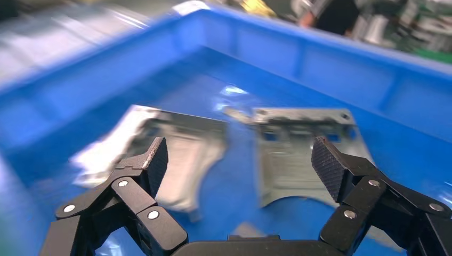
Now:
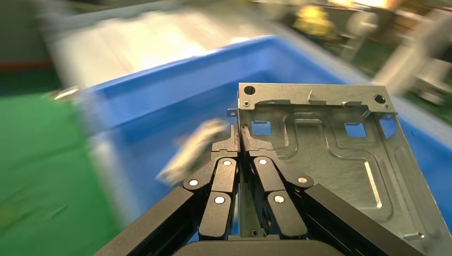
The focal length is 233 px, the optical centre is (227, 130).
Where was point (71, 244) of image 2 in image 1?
out of view
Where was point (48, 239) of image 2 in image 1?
out of view
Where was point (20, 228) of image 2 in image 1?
out of view
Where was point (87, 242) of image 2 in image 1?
out of view
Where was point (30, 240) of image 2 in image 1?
out of view
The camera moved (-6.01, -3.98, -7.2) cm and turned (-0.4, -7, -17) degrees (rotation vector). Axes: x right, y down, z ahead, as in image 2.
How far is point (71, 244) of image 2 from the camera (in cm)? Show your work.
Same point in image 1: out of view, so can't triangulate
Depth by eye ~ 45.7 cm
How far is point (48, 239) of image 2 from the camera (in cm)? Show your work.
Same point in image 1: out of view, so can't triangulate
Depth by eye ~ 45.5 cm
